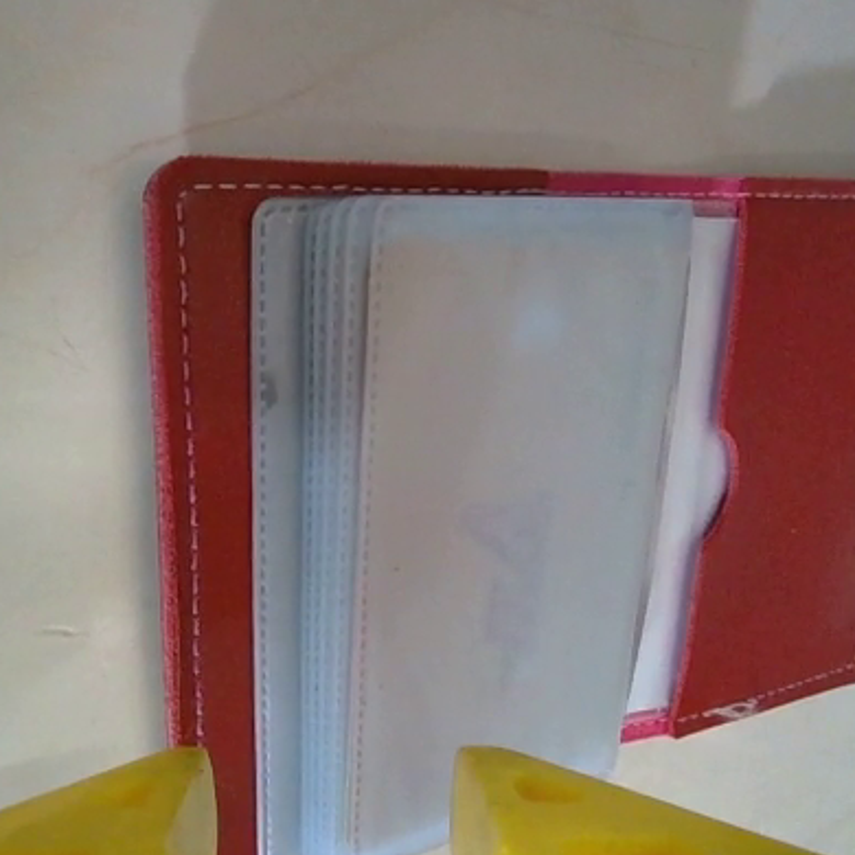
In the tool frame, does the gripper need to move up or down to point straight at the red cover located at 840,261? up
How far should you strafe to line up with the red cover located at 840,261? 0.090 meters to the right
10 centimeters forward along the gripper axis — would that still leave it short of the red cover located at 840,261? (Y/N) N
